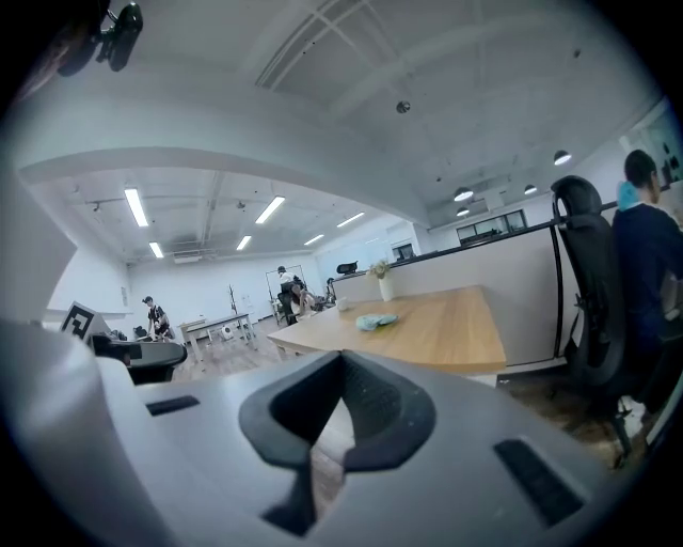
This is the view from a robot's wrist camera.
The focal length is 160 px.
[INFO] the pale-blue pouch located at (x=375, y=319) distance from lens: 69cm
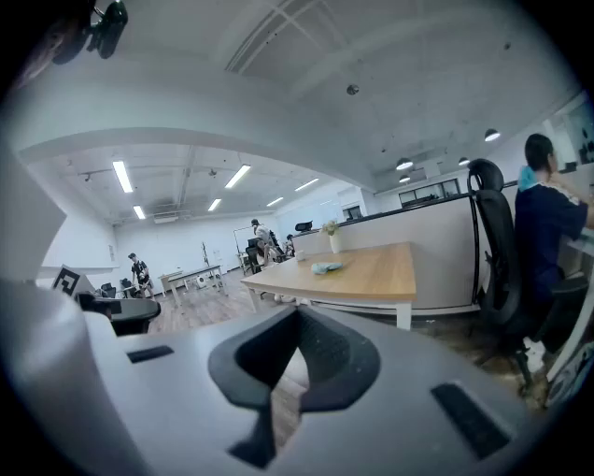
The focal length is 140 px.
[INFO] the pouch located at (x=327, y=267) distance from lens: 80cm
